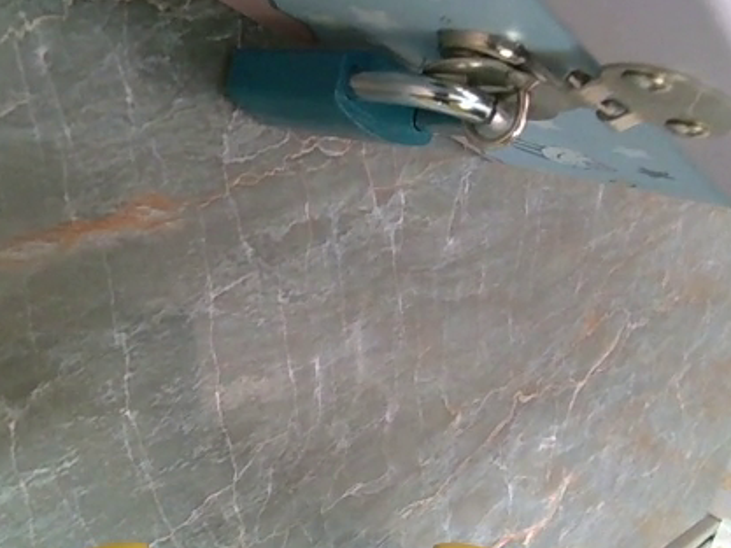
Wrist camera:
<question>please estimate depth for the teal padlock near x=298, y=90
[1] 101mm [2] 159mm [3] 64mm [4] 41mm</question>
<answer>1</answer>
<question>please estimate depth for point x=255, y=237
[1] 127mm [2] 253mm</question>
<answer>1</answer>
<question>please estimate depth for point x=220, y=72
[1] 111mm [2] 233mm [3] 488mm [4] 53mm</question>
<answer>1</answer>
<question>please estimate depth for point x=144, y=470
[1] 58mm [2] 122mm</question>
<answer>2</answer>
